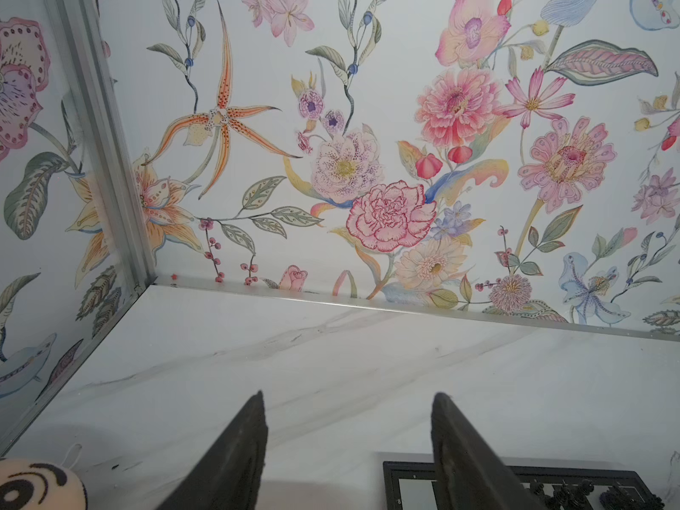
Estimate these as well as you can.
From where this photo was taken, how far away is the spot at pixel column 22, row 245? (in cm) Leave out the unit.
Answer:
35.2
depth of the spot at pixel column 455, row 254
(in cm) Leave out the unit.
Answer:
55.1
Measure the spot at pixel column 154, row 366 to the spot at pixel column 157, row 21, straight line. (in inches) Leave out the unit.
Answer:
16.7
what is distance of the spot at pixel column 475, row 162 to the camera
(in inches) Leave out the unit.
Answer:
18.3
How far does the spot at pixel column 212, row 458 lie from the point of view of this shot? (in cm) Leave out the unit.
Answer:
6.9
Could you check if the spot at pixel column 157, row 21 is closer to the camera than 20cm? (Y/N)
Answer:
N
